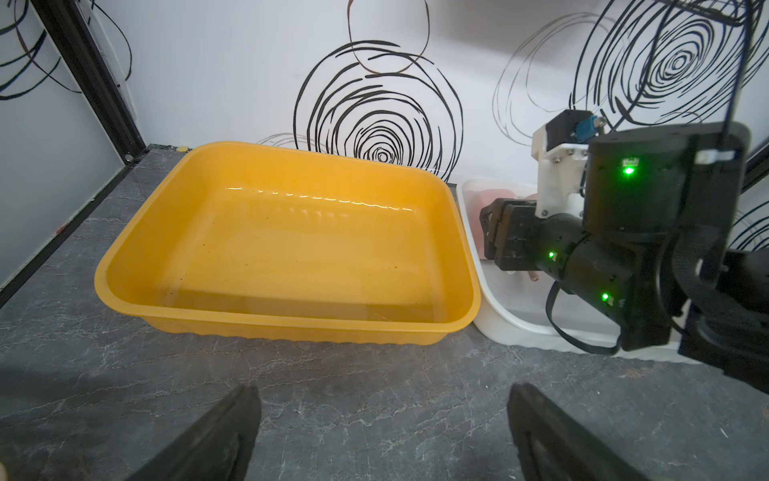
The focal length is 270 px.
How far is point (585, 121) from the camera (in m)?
0.252
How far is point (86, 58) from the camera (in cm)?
37.1
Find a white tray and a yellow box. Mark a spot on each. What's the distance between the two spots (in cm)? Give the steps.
White tray: at (511, 319), depth ≈ 26.5 cm
Yellow box: at (273, 243), depth ≈ 35.8 cm
Offset across the image ≈ 28.1 cm
Depth offset = 35.8 − 26.5 = 9.3 cm
Distance = √(offset across the image² + depth offset²) = √(28.1² + 9.3²) = 29.6 cm
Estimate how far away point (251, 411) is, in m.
0.094
